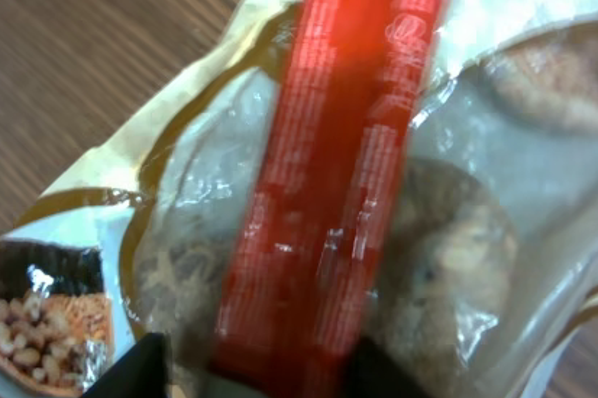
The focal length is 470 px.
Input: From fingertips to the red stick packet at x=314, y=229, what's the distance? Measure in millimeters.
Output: about 29 mm
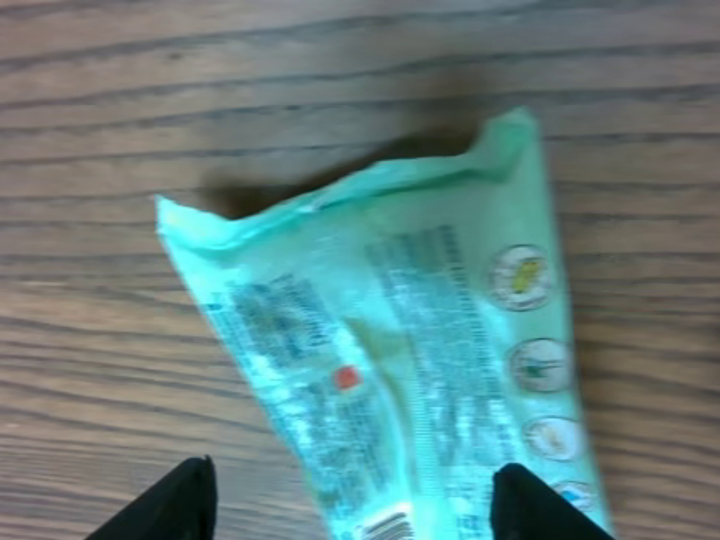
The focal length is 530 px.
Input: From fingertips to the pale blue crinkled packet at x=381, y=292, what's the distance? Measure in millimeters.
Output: about 39 mm
